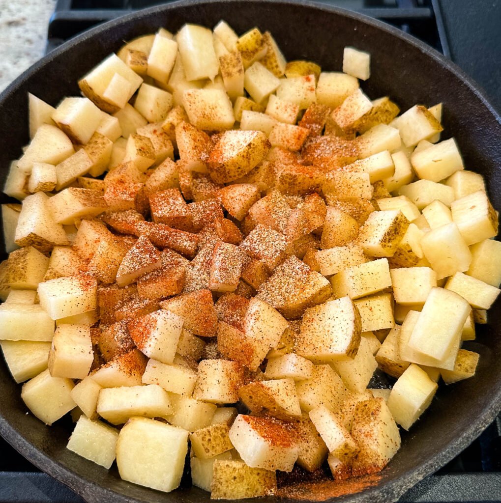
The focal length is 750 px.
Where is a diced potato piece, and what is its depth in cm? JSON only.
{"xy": [373, 436], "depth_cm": 28.2}
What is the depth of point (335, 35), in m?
0.37
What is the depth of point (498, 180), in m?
0.34
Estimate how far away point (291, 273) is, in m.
0.31
